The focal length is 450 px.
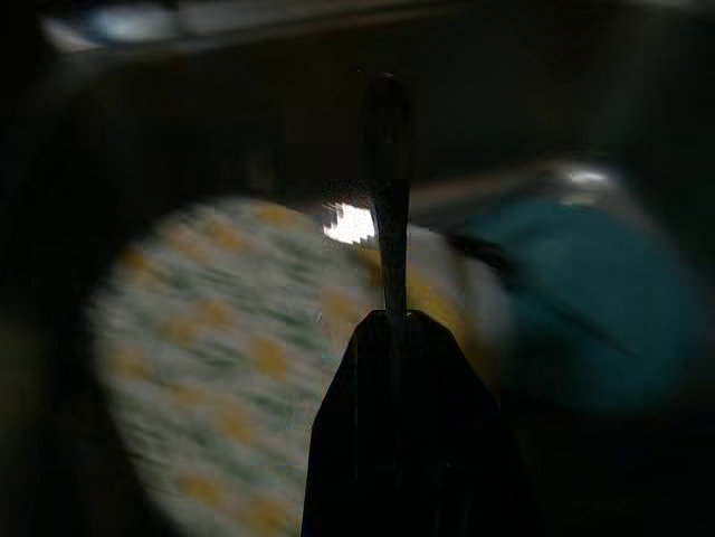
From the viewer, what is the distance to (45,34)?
293 millimetres

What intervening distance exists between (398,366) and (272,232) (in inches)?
5.69

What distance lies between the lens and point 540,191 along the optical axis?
428 mm

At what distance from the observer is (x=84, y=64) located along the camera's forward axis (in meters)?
0.29

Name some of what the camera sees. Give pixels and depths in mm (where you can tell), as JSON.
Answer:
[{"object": "blurred flower-patterned plate", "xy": [211, 370]}, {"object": "dark spoon", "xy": [385, 190], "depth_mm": 105}, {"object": "teal dish", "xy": [570, 303]}]

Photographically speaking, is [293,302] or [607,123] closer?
[293,302]

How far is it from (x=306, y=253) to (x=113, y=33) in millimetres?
235

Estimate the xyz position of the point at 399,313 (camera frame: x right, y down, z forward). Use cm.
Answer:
(0.8, 1.2, 10.1)

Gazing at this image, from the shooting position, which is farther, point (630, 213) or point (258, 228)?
point (630, 213)

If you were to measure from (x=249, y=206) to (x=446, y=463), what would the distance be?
0.19m

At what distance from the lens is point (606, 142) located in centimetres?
41.5

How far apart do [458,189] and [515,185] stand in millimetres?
54

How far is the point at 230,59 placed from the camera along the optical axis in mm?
319

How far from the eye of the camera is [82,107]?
28.6 centimetres

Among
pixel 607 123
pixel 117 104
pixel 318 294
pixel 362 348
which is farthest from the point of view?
pixel 607 123

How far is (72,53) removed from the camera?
29.2 cm

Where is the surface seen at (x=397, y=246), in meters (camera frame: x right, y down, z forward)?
(0.008, -0.003, 0.105)

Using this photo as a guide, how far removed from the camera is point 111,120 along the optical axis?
300mm
